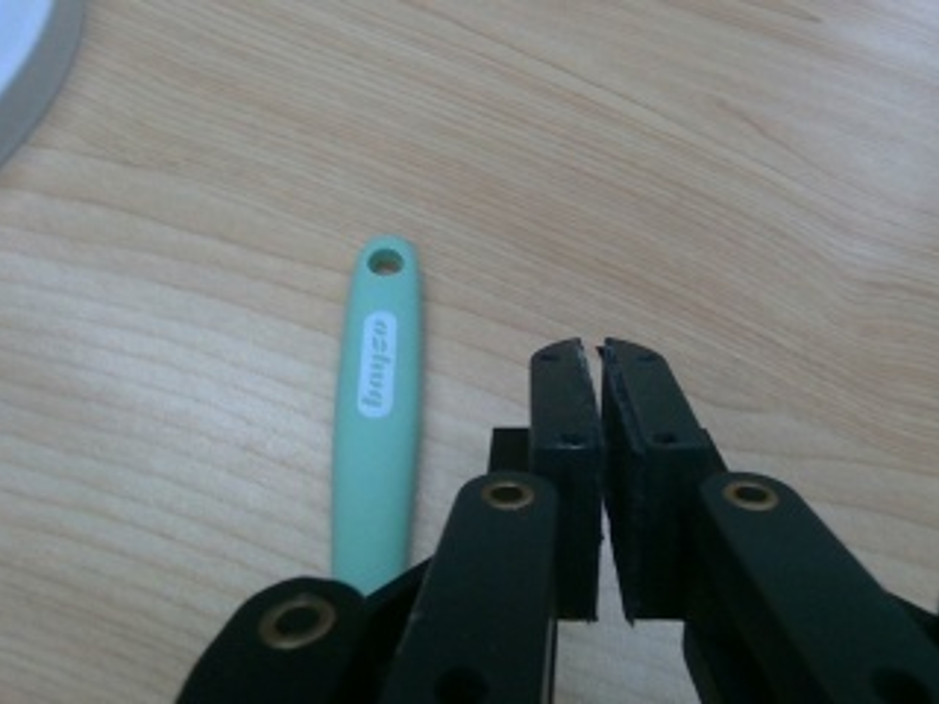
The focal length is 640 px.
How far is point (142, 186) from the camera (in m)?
0.156
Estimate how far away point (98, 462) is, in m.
0.126
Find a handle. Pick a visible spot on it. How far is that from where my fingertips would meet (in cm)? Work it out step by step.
Where the fingertips would meet: at (589, 388), depth ≈ 11.2 cm
Handle: at (380, 382), depth ≈ 13.3 cm
Ahead = object depth - fingertip depth = 13.3 - 11.2 = 2.1 cm
Right of the fingertips ≈ -4.2 cm
Down from the fingertips ≈ 0.0 cm
Total distance = √(ahead² + right² + down²) = √(2.1² + (-4.2)² + 0.0²) = 4.7 cm
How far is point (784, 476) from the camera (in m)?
0.143
